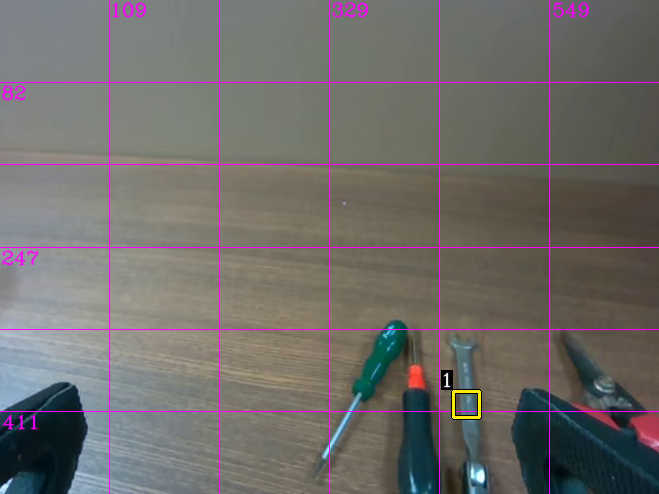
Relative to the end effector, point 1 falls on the right.
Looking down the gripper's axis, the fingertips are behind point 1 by 15.1 cm.
